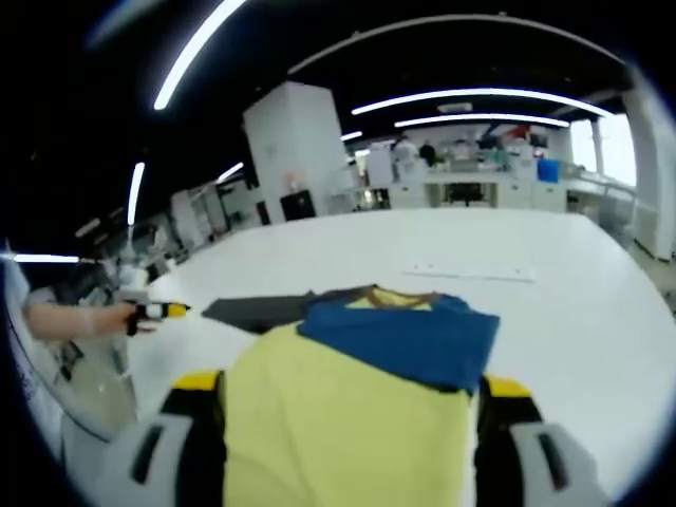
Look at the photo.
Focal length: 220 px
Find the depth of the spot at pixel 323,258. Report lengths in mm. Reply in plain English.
The depth of the spot at pixel 323,258 is 676 millimetres.

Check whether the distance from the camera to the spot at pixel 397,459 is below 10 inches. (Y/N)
Y

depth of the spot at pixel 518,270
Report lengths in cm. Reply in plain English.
Measured from the camera, the spot at pixel 518,270 is 37.1 centimetres away.

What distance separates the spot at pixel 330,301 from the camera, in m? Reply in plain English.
The spot at pixel 330,301 sits 0.436 metres from the camera.

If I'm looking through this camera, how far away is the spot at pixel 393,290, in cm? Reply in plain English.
In this image, the depth of the spot at pixel 393,290 is roughly 42.7 centimetres.

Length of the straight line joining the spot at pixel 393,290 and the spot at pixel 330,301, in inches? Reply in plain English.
From the spot at pixel 393,290 to the spot at pixel 330,301 it is 5.0 inches.

